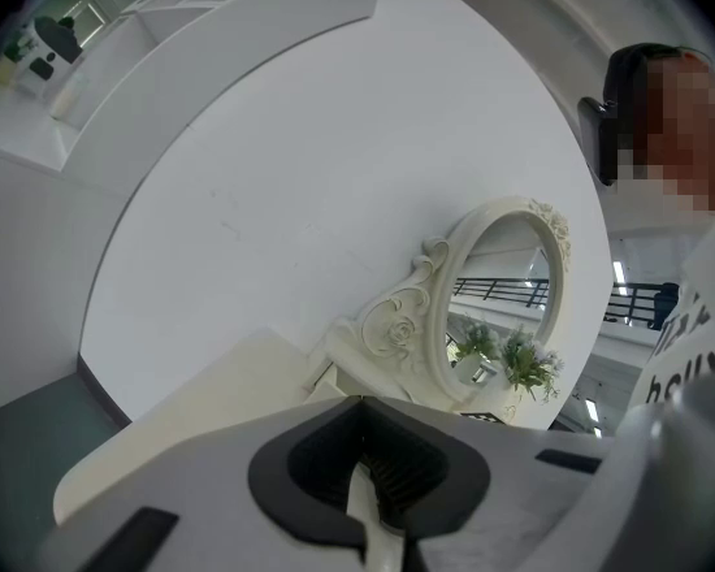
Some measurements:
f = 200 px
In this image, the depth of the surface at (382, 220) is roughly 45.4cm.
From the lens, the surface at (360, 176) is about 44.4cm away.
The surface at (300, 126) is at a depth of 42.2cm.
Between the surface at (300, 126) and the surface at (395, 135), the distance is 24.4cm.
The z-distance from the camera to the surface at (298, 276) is 43.3cm.
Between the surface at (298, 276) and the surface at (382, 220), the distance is 23.5cm.
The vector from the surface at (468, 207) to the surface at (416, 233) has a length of 18.0cm.
